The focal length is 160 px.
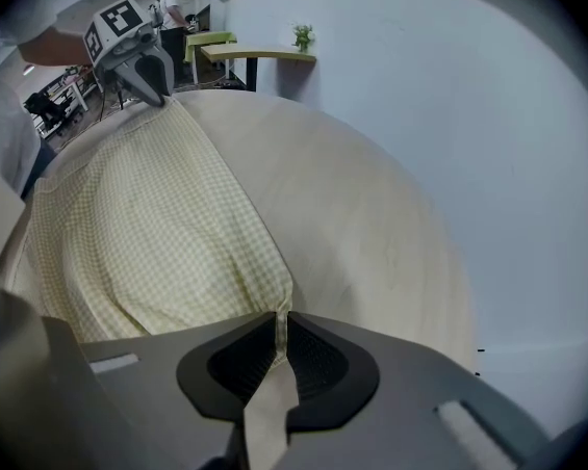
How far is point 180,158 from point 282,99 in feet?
0.76

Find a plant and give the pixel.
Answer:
[303, 36]

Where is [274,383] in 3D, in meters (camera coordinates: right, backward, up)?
(-0.014, -0.091, -0.111)

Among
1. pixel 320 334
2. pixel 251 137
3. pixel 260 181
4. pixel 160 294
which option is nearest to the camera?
pixel 320 334

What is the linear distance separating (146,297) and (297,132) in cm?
26.8

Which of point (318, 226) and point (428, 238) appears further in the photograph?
point (428, 238)

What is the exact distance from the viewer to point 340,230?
156mm

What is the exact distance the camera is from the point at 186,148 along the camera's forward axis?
0.512ft

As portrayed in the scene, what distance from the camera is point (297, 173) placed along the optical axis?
174mm

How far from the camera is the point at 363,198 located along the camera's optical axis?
18.3 centimetres

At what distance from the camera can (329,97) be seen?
2.408ft

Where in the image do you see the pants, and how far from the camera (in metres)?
[149,247], 0.116 metres

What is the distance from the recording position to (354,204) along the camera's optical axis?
174 mm

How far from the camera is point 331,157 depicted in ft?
0.66

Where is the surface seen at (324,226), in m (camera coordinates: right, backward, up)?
(0.030, -0.153, 0.009)

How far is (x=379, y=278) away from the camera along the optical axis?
14.5 cm

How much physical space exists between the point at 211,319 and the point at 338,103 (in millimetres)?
1038

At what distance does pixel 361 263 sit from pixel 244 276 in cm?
10.9

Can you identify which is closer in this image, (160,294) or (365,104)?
(160,294)
